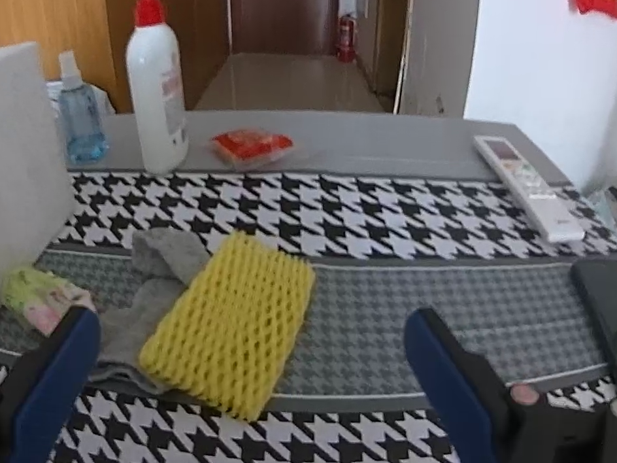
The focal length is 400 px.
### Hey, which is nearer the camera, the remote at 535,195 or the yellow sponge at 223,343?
The yellow sponge

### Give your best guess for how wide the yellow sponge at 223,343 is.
Around 6.9 centimetres

